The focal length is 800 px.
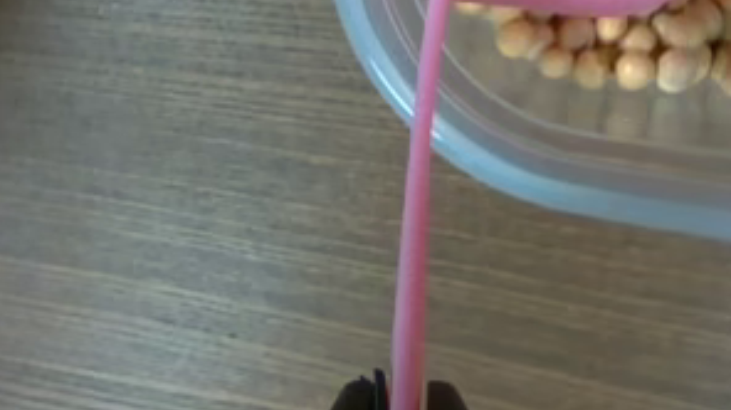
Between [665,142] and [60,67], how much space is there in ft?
0.533

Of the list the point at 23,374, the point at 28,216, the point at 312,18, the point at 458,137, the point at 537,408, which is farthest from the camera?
the point at 23,374

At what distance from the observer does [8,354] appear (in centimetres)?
26.3

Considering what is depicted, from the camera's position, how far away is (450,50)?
12.0cm

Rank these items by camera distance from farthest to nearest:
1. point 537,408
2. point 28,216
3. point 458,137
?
point 28,216, point 537,408, point 458,137

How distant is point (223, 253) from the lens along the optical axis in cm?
22.3

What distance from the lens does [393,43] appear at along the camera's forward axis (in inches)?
4.35

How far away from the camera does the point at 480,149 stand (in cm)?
11.3

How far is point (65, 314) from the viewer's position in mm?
249

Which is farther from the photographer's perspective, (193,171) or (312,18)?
(193,171)

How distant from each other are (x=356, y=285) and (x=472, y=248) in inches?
1.33

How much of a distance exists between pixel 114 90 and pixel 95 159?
0.022 m

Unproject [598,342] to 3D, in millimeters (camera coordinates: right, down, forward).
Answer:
(58, 34, 201)

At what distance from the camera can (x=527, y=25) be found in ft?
0.429

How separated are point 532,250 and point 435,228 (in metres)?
0.024

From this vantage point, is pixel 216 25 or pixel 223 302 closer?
pixel 216 25

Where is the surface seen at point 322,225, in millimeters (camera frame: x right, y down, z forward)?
(-11, 5, 211)

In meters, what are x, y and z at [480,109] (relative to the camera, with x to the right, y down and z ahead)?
(0.017, -0.014, 0.114)

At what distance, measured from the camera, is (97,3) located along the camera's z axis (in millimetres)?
205

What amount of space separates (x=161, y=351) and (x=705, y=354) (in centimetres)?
15.0

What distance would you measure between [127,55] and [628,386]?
15.3cm

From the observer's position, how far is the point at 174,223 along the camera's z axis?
0.224 m
